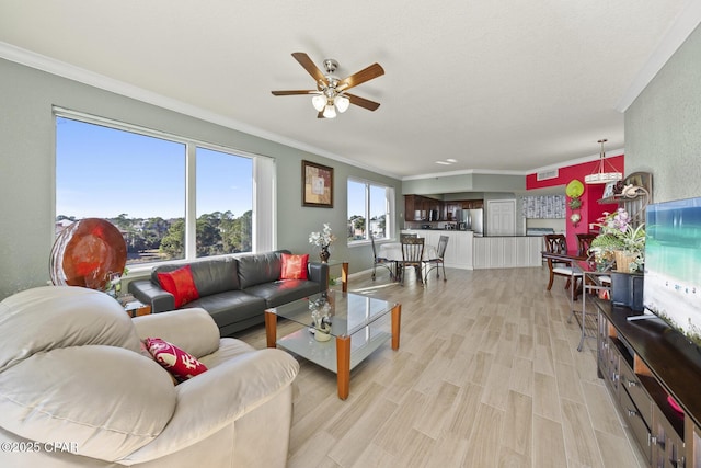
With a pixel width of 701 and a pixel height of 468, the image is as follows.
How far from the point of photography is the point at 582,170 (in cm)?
518

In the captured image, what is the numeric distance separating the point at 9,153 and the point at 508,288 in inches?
254

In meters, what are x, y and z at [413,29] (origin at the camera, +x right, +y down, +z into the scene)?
(0.43, -1.40, 1.74)

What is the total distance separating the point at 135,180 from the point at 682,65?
4744 millimetres

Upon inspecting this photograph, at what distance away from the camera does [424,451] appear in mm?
1392

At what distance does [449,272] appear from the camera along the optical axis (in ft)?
20.5

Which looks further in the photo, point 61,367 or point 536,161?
point 536,161

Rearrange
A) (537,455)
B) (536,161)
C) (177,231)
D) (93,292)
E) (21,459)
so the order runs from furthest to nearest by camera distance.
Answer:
(536,161), (177,231), (537,455), (93,292), (21,459)

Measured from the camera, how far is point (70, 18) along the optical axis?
1694mm

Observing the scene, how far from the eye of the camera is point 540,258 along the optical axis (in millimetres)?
6699

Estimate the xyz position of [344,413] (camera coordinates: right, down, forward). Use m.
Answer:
(-0.04, 1.17, 1.66)

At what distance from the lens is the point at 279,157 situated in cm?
407

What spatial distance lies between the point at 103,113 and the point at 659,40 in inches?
183

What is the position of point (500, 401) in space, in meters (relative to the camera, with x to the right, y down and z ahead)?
(1.03, 1.16, 1.75)

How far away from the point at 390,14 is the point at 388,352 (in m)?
2.65

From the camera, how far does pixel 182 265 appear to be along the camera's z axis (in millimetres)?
2791

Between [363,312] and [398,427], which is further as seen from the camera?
[363,312]

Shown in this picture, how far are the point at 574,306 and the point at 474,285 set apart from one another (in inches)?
59.7

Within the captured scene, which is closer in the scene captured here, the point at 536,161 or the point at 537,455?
the point at 537,455

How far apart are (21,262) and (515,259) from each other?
27.7 feet

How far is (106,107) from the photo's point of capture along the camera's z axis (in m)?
2.46

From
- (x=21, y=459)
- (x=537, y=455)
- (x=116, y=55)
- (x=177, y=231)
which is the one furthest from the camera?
(x=177, y=231)

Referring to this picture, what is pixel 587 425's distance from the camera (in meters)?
1.54
